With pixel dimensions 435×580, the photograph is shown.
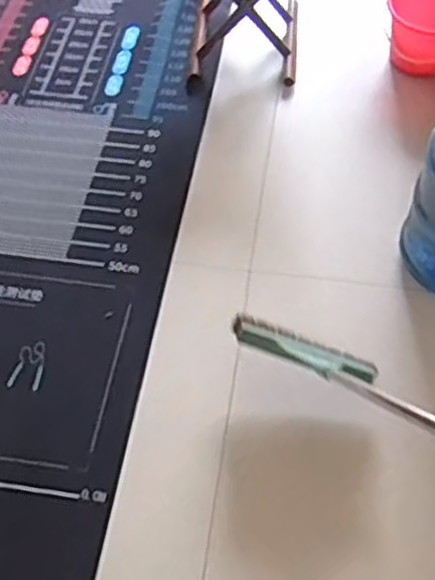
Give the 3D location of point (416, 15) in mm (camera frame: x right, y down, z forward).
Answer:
(488, -673, 1725)

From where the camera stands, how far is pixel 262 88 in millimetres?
1804

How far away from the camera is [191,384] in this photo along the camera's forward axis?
148.0cm

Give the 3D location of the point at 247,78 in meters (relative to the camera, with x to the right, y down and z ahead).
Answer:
(0.075, -0.538, 1.806)

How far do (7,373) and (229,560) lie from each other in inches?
22.16

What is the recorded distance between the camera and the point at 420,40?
1725mm

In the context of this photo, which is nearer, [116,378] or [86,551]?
[86,551]

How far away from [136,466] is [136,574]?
0.607 ft

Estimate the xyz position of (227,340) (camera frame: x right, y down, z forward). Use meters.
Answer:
(0.021, 0.105, 1.524)

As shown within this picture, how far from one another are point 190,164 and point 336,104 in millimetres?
412

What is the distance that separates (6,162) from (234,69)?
1.992 ft

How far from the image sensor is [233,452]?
142.3 cm

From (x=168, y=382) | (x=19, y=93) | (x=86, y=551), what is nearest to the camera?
(x=86, y=551)

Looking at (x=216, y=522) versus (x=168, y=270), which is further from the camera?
(x=168, y=270)

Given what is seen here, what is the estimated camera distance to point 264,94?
70.87 inches

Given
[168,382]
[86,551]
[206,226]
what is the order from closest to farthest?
[86,551]
[168,382]
[206,226]

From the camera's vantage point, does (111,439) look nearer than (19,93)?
Yes

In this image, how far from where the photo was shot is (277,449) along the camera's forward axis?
137.9 centimetres

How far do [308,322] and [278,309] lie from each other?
7.0cm

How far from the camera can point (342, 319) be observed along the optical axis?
148.6 centimetres

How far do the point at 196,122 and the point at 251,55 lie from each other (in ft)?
0.77

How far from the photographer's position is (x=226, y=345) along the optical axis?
59.88 inches

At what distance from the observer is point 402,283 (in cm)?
155.5
